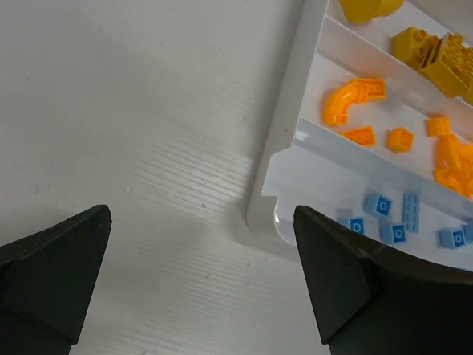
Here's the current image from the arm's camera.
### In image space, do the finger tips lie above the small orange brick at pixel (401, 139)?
No.

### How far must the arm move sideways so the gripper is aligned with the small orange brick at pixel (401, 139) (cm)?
Right by 16.0 cm.

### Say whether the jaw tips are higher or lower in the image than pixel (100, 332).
Higher.

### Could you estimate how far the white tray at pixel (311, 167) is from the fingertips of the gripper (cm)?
11.9 cm.

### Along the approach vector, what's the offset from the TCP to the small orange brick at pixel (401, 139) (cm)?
10.8 cm.

